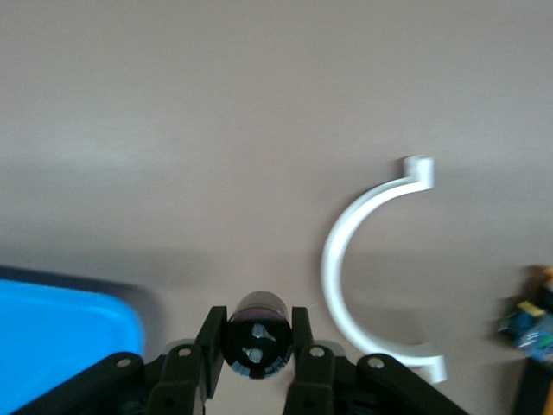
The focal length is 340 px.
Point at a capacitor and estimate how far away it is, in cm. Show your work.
Pixel: (256, 346)
Edges: (223, 335), (291, 335)
Apparent size = 291 − 223 = 68 px
Actual size ≈ 2.9 cm
Depth = focal length × actual size / apparent size = 340 × 2.9 / 68 = 14.5 cm
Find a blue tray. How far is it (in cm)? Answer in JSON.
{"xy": [56, 330], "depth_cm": 30.0}
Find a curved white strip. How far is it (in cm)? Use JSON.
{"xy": [419, 168], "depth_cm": 26.7}
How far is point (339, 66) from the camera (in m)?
0.28
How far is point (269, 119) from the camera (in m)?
0.28
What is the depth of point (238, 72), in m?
0.28
